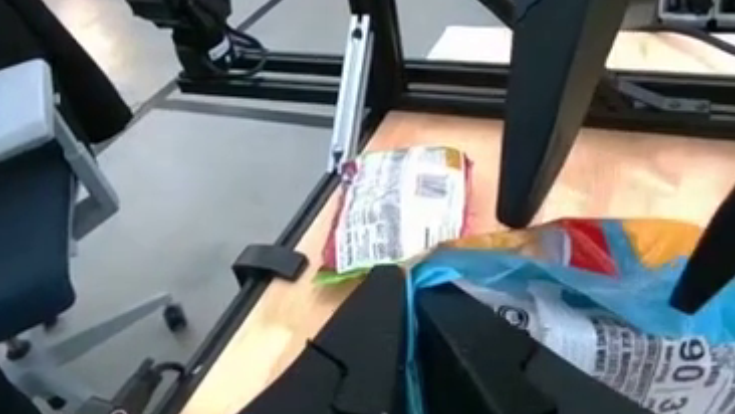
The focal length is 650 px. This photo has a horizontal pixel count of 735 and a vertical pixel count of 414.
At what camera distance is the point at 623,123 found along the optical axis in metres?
0.579

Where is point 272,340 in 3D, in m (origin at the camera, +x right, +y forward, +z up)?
(-0.070, 0.472, -0.097)

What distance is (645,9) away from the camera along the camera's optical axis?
2.212m

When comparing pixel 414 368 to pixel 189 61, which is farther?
pixel 189 61

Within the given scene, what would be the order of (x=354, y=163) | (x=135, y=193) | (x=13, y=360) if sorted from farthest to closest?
(x=135, y=193) > (x=13, y=360) > (x=354, y=163)

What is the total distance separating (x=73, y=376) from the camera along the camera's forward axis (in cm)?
148.0

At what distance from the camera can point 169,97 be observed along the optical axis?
2.551 m

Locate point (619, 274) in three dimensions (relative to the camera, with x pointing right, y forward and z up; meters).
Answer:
(0.046, 0.122, -0.012)

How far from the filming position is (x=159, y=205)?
2.014m

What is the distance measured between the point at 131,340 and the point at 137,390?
4.158 feet

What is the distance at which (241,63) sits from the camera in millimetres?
760

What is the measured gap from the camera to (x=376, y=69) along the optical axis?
2.097 feet

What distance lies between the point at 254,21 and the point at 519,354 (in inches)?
115.43

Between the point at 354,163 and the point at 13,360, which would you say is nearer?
the point at 354,163

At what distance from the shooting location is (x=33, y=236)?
1106 millimetres

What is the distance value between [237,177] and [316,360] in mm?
2039

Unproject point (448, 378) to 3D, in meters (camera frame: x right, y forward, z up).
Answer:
(0.009, 0.078, -0.020)

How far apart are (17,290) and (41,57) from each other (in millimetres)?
432

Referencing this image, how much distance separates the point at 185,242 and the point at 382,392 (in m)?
1.878

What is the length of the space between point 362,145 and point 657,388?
1.735 ft

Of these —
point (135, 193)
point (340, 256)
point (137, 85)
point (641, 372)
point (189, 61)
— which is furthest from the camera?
point (137, 85)

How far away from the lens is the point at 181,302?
1668 millimetres
